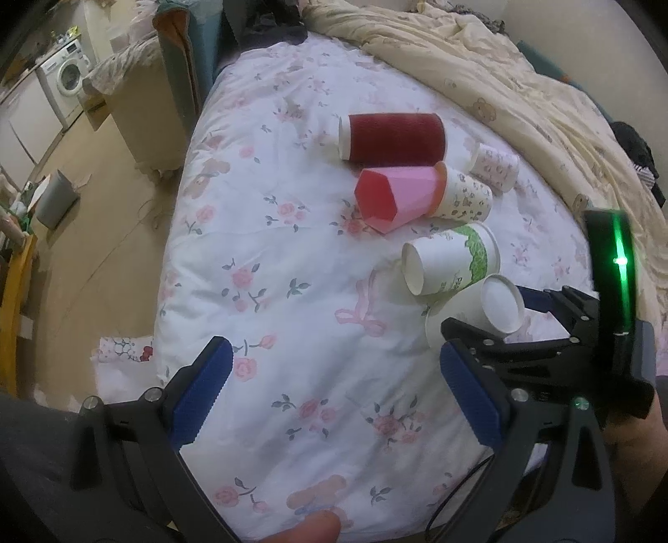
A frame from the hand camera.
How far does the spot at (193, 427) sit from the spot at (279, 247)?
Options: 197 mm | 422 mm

197 mm

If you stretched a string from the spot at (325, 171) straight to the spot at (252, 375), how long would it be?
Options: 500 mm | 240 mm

240 mm

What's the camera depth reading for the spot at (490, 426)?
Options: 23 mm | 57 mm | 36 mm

57 mm

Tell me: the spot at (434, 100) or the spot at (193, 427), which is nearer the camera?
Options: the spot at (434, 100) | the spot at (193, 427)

the spot at (193, 427)

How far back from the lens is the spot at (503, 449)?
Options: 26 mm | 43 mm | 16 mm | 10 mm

43 mm

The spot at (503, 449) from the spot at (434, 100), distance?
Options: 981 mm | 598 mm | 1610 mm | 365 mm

598 mm

